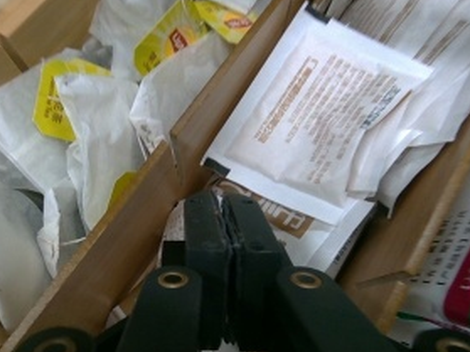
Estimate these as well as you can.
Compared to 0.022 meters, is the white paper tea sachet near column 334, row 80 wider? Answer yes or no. Yes
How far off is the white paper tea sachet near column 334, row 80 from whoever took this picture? About 124 millimeters.
